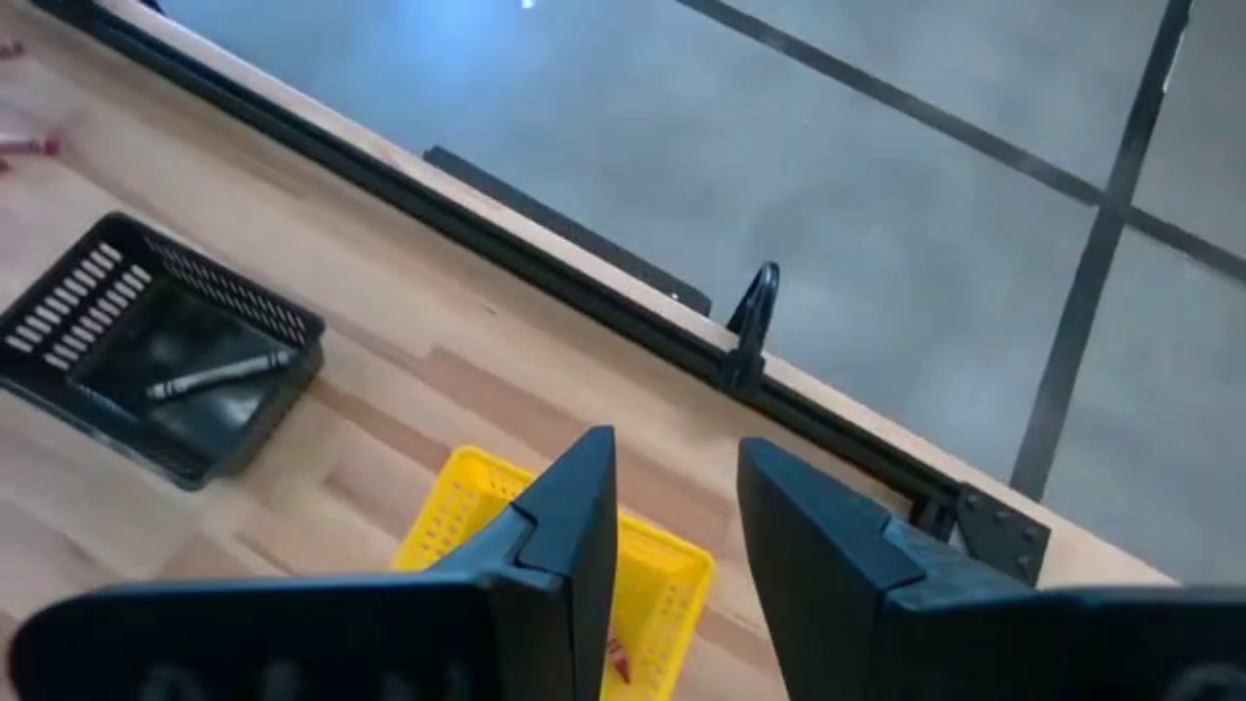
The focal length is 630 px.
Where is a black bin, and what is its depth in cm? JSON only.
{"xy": [137, 318], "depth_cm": 40.2}
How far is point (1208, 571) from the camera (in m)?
1.300
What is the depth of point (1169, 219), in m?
1.649
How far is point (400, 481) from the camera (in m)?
0.387
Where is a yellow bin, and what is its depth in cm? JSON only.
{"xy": [664, 573], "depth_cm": 37.8}
